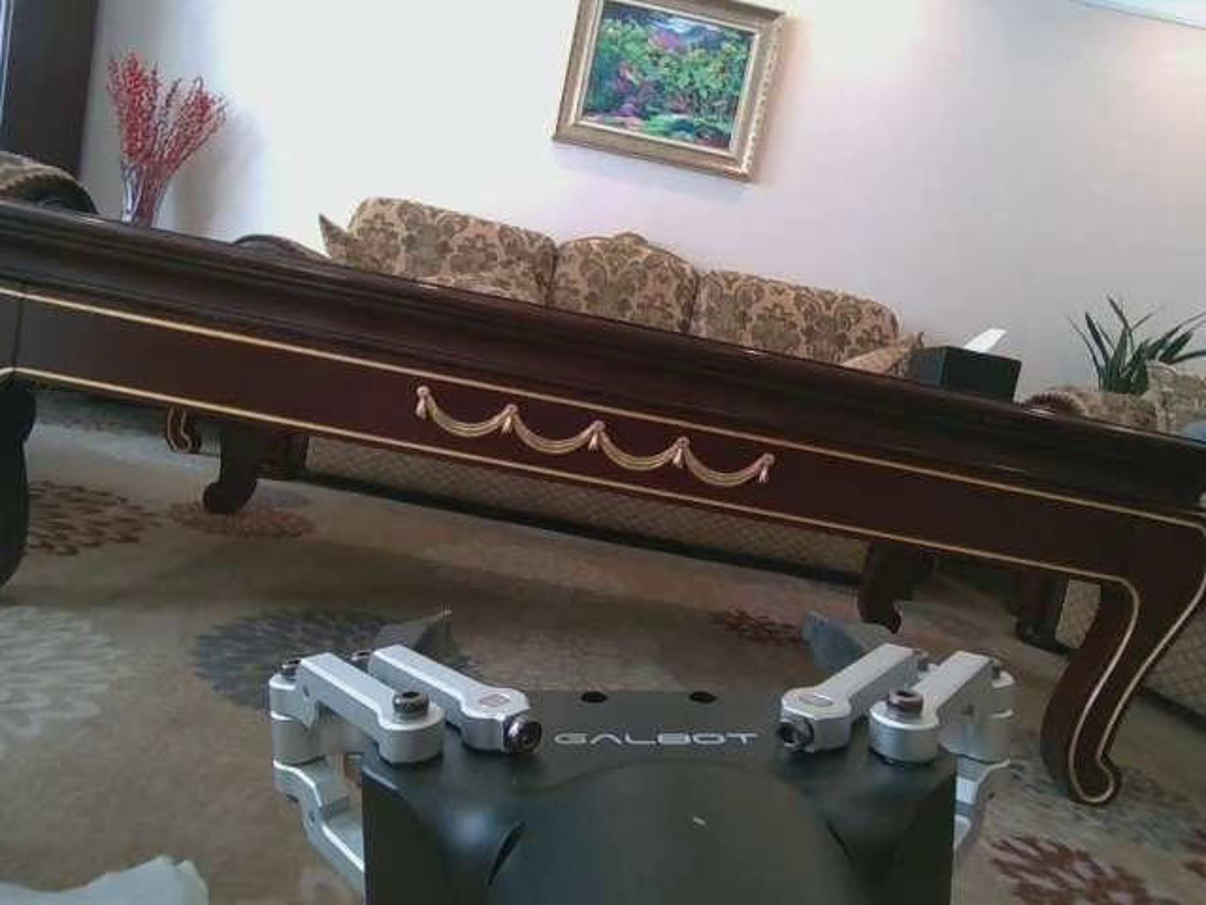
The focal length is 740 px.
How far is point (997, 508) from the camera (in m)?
0.95
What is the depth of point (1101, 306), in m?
2.98
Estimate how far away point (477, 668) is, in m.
1.05
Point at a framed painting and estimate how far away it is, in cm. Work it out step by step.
Location: (668, 80)
Endpoints: (572, 56), (767, 96)
Apparent size = √((767 − 572)² + (96 − 56)²) = 199 px
True size ≈ 77.9 cm
Depth = focal length × true size ÷ apparent size = 740 × 77.9 ÷ 199 = 289.7 cm
